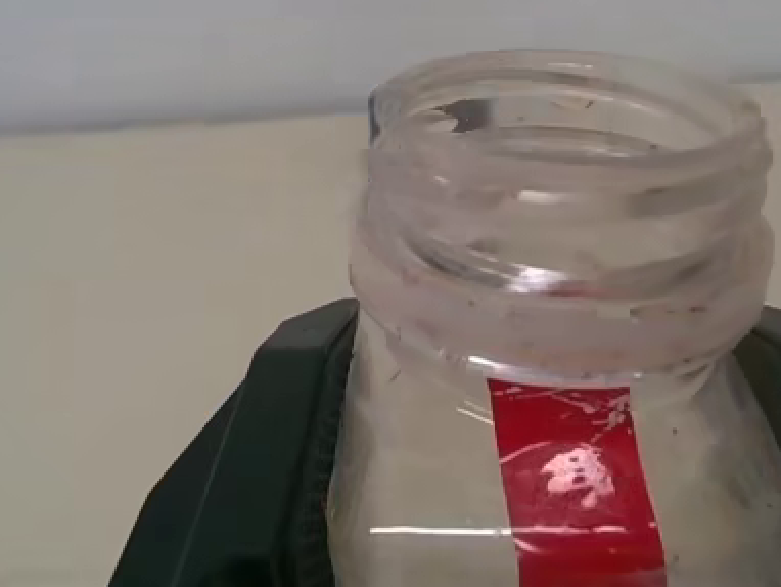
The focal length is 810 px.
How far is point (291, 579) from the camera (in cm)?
6.1
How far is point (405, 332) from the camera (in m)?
0.07
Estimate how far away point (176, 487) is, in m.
0.07
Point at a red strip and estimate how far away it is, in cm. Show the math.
Location: (591, 559)
Opposite edges: (519, 565), (662, 549)
Size in pixels = sqrt((662 - 519)**2 + (565 - 549)**2) = 144 px
Real size ~ 1.1 cm
Depth = focal length * real size / size in pixels = 810 * 1.1 / 144 = 6.2 cm
